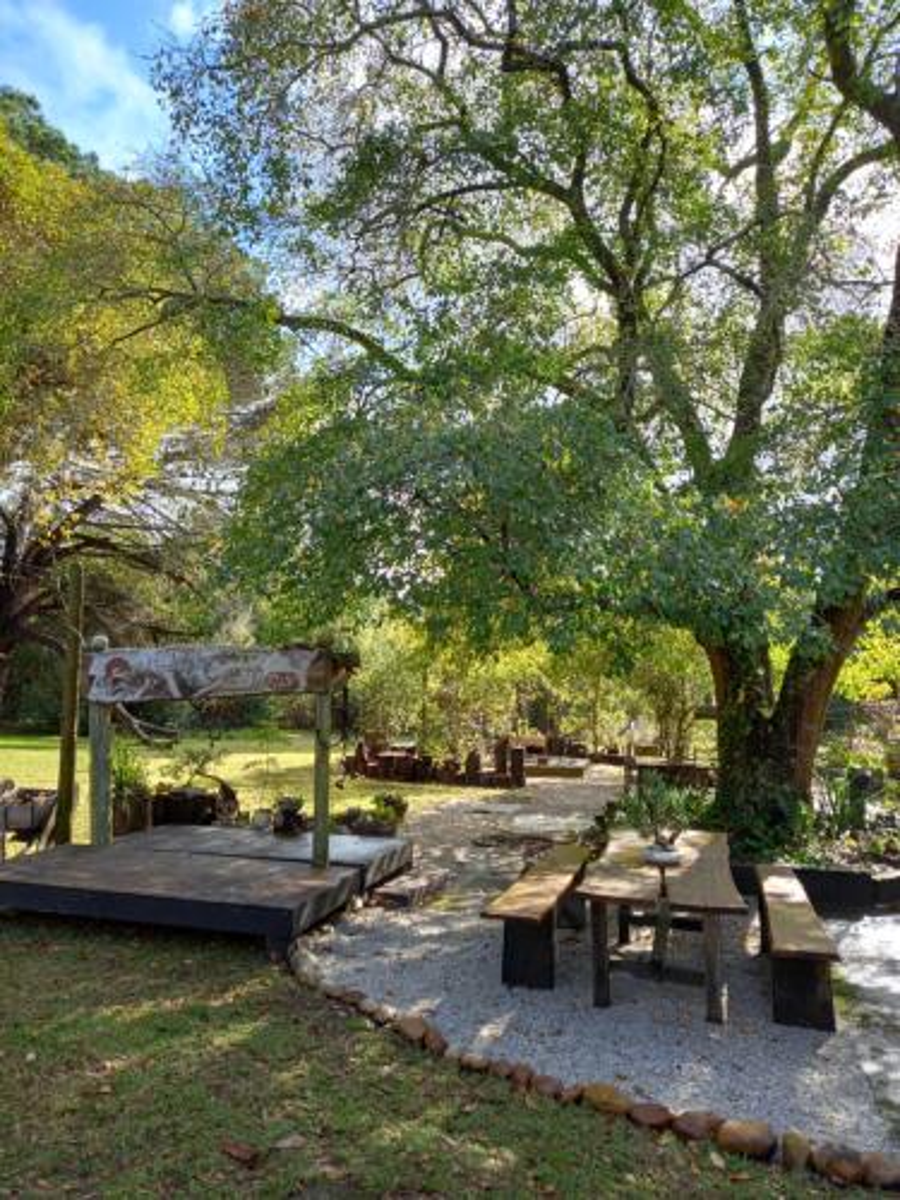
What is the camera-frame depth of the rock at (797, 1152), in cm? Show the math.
Opposite edges: (796, 1131), (796, 1169)
Actual size across the line of sight ≈ 13.0 cm
Apparent size = 1169 - 1131 = 38 px
Focal length ≈ 900 px
Depth = focal length * actual size / apparent size = 900 * 13.0 / 38 = 307.9 cm
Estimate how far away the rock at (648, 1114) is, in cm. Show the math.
Opposite edges: (629, 1111), (672, 1120)
Actual size across the line of sight ≈ 16.4 cm
Apparent size = sqrt((672 - 629)^2 + (1120 - 1111)^2) = 44 px
Depth = focal length * actual size / apparent size = 900 * 16.4 / 44 = 335.5 cm
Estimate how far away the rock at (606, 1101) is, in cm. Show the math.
Opposite edges: (582, 1089), (630, 1107)
Actual size across the line of sight ≈ 19.8 cm
Apparent size = sqrt((630 - 582)^2 + (1107 - 1089)^2) = 51 px
Depth = focal length * actual size / apparent size = 900 * 19.8 / 51 = 349.4 cm
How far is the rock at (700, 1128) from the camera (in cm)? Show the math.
Opposite edges: (671, 1122), (723, 1122)
Actual size across the line of sight ≈ 18.6 cm
Apparent size = 723 - 671 = 52 px
Depth = focal length * actual size / apparent size = 900 * 18.6 / 52 = 321.9 cm
